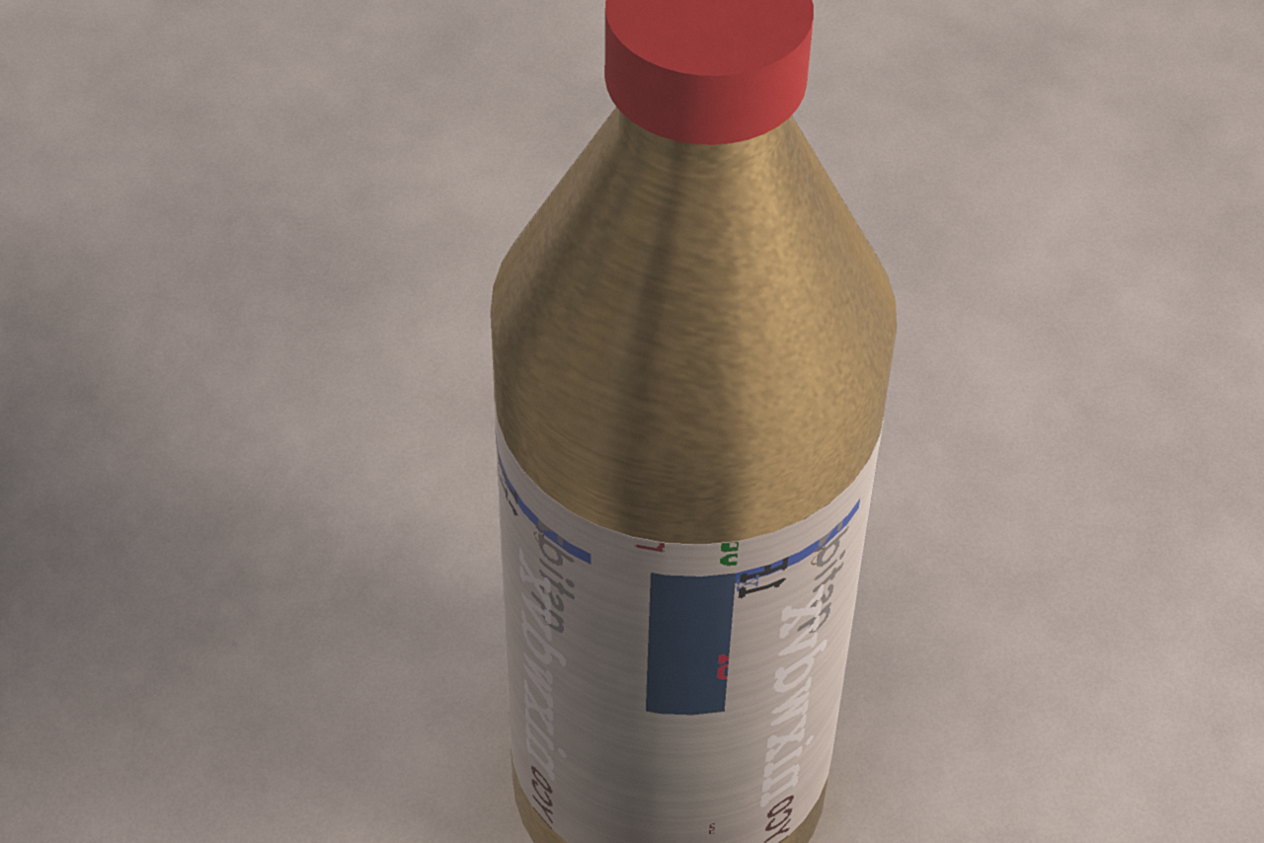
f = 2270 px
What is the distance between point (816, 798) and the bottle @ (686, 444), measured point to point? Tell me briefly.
approx 0.134 metres
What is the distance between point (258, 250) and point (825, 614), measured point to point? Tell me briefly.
approx 0.236 metres
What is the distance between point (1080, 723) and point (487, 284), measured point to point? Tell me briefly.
approx 0.186 metres
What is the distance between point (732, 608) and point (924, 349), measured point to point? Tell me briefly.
approx 0.196 metres
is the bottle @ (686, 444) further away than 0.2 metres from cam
yes
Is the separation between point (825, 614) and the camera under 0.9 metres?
yes
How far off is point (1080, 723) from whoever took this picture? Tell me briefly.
It's roughly 0.493 metres from the lens.
